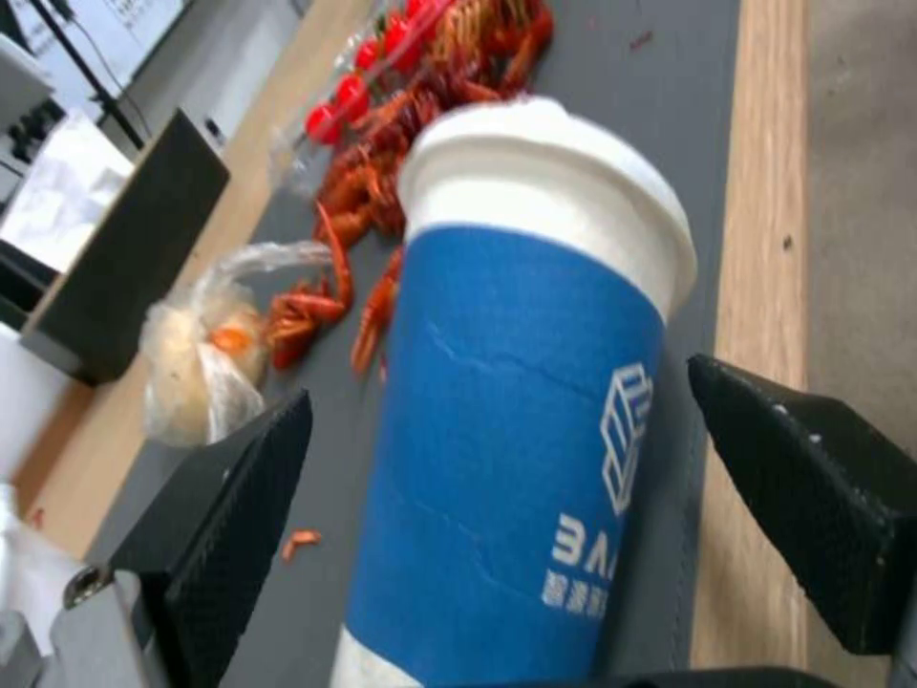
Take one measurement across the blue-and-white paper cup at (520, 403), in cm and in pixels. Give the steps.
Real span ≈ 6.4 cm
Opposite edges: (387, 386), (646, 421)
Apparent span = √((646 - 387)² + (421 - 386)²) = 261 px
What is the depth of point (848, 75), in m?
1.12
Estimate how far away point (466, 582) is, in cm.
10.1
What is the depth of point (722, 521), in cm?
12.6
